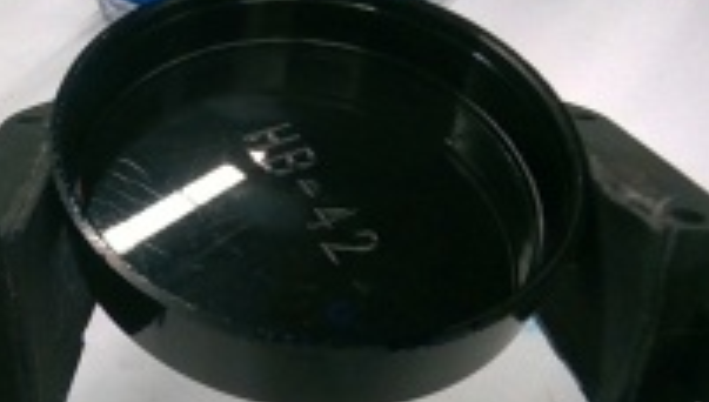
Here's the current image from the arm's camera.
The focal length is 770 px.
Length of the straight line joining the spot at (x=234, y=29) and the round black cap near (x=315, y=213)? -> ~3.8 cm
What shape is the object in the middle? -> It is round, with a raised rim around its edge.
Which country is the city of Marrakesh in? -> Marrakesh is in Morocco.
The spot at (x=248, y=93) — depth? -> ~12.6 cm
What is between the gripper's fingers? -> A shiny black round lid-like object is between the gripper's fingers.
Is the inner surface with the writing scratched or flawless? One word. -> Scratched
